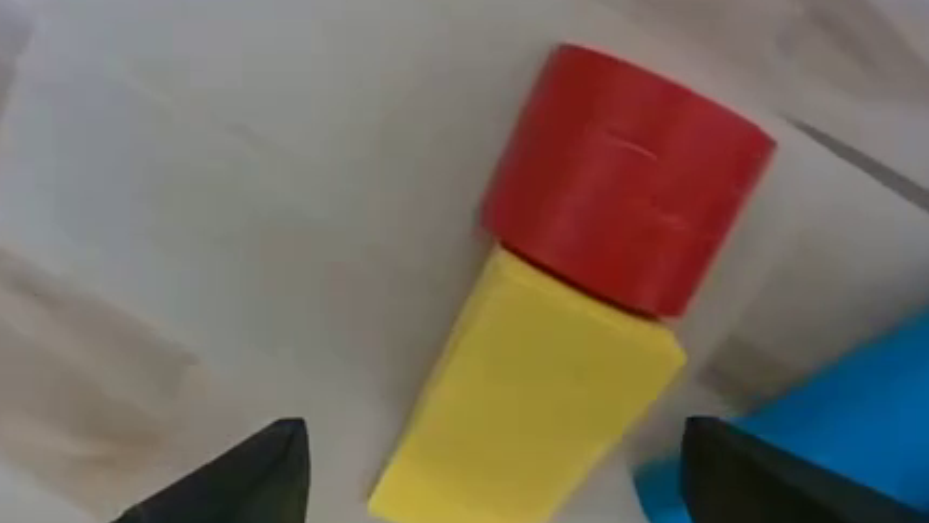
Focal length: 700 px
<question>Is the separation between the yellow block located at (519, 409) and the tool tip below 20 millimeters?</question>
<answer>yep</answer>
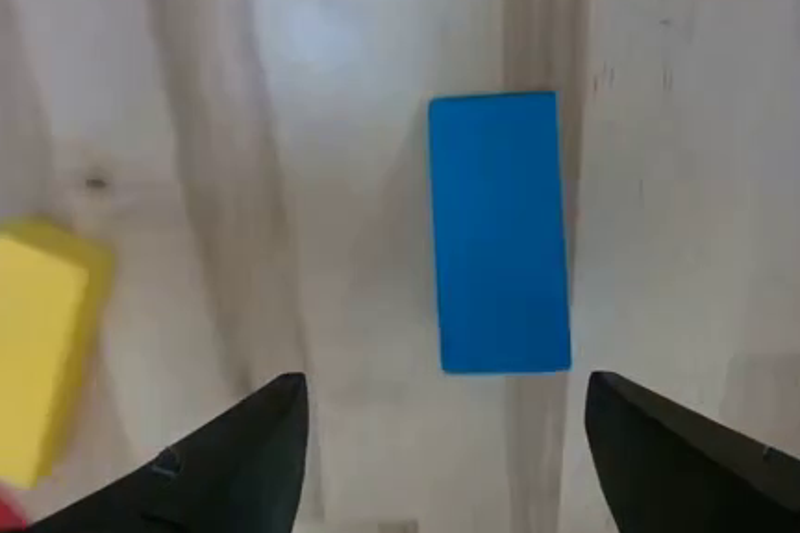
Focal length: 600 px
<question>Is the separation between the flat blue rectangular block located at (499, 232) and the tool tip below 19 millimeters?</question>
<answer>nope</answer>
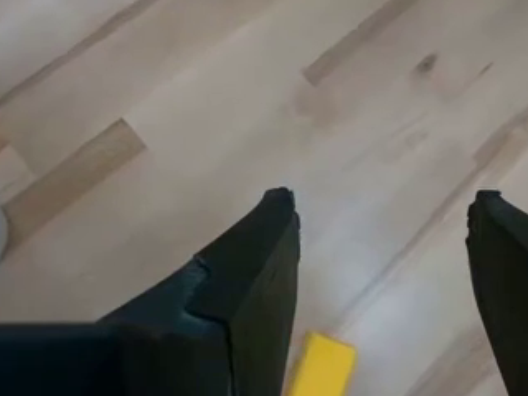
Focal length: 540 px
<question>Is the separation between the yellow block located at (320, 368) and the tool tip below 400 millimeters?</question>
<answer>yep</answer>
